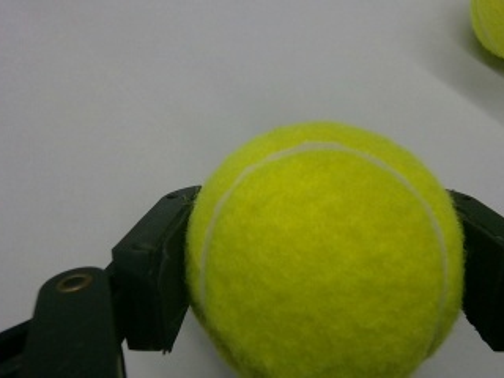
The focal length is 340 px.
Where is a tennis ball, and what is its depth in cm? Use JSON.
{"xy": [325, 238], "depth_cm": 6.0}
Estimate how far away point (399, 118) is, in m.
0.17
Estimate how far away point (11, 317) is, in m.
0.13
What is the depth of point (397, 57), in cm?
18.3
